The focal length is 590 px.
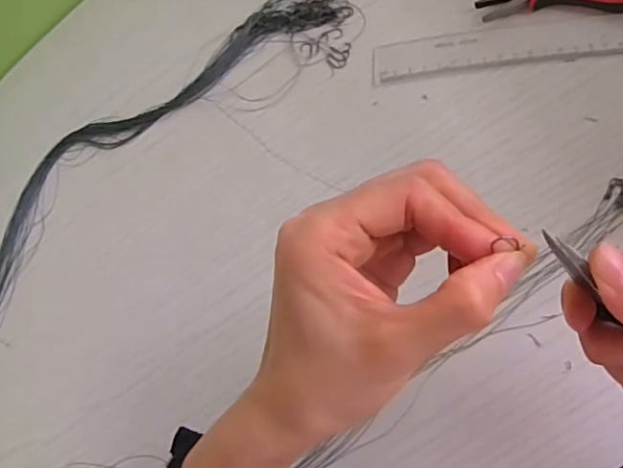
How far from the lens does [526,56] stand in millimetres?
352

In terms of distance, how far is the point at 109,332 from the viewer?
0.423m

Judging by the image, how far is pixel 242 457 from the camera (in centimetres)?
22.6

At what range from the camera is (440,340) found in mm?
181

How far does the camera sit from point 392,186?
199 mm

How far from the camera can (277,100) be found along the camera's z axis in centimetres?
41.5

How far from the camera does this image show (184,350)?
1.275 ft

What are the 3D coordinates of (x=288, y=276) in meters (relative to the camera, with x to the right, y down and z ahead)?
(-0.008, 0.014, 0.202)

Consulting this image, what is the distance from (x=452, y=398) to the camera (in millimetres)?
310

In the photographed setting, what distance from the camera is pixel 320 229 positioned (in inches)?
7.77
